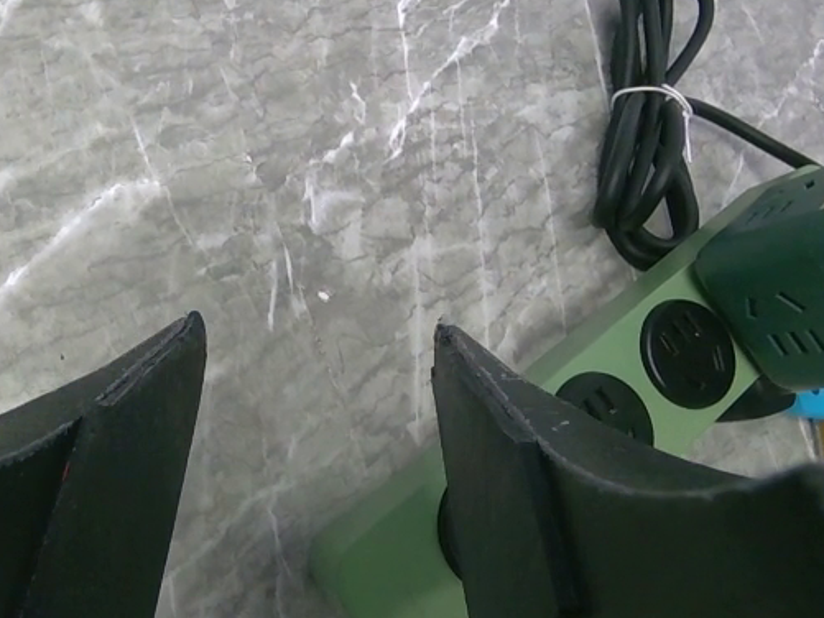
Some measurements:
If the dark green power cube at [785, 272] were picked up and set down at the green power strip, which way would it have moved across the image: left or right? Left.
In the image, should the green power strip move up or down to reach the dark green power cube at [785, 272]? Up.
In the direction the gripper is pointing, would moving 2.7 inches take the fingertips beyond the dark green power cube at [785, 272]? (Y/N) Y.
